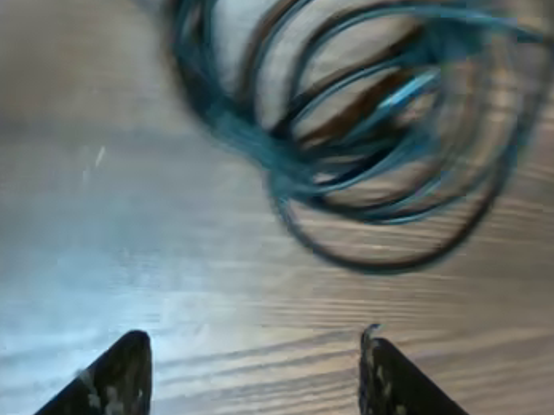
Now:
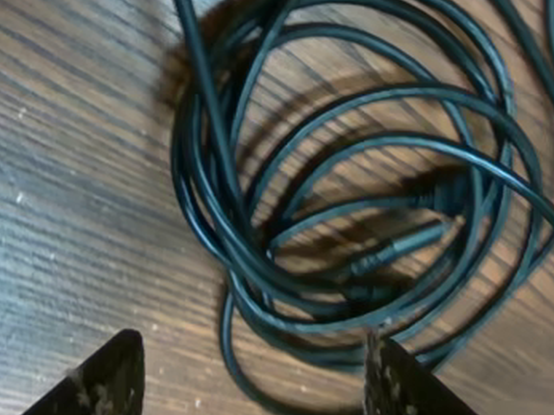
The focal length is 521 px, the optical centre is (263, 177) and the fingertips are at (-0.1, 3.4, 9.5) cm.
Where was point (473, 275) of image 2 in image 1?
[485, 108]
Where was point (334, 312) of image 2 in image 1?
[353, 168]
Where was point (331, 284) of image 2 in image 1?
[339, 148]
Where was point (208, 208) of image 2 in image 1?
[226, 122]
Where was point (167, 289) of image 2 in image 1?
[227, 192]
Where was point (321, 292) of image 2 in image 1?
[333, 155]
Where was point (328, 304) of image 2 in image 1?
[343, 163]
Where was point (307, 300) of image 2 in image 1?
[323, 163]
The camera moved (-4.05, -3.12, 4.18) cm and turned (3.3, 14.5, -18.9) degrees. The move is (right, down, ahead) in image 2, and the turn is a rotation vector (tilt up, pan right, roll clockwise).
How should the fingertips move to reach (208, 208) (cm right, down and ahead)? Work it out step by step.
Same point in image 1: (226, 122)
Lens distortion: small
With the camera's turn undone = (226, 122) rotated by (-3.3, -14.5, 18.9) degrees = (107, 118)
Parallax in x = 107 - 208 = -101 px
Pixels from centre = 107 - 263 = -156 px
Depth = (focal length * move right - pixels from centre * move ahead) / parallax = (521 * (-4.05) - (-156) * 4.18) / (-101) = (-2110.05 - (-652.08)) / (-101) = -1457.97 / (-101) = 14.4 cm
Right of the camera = (x - centre x) * depth / focal length = (208 - 263) * 14.4 / 521 = -1.5 cm
Down from the camera = (y - centre y) * depth / focal length = (208 - 177) * 14.4 / 521 = 0.9 cm
From the fingertips = (right, down, depth) - fingertips = (-1.5, 0.9, 14.4) - (-0.1, 3.4, 9.5) = (-1.4, -2.5, 4.9) cm
Would closing now pinch that exact spot? no
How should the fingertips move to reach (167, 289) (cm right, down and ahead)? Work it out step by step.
Same point in image 1: (227, 192)
Lens distortion: small
With the camera's turn undone = (227, 192) rotated by (-3.3, -14.5, 18.9) degrees = (83, 188)
Parallax in y = 188 - 289 = -101 px
Pixels from centre = 188 - 177 = 11 px
Depth = (focal length * move down - pixels from centre * move ahead) / parallax = (521 * (-3.12) - 11 * 4.18) / (-101) = (-1625.52 - 45.98) / (-101) = -1671.5 / (-101) = 16.5 cm
Right of the camera = (x - centre x) * depth / focal length = (167 - 263) * 16.5 / 521 = -3.0 cm
Down from the camera = (y - centre y) * depth / focal length = (289 - 177) * 16.5 / 521 = 3.5 cm
From the fingertips = (right, down, depth) - fingertips = (-3.0, 3.5, 16.5) - (-0.1, 3.4, 9.5) = (-2.9, 0.1, 7.0) cm
Would closing now pinch that exact spot? no
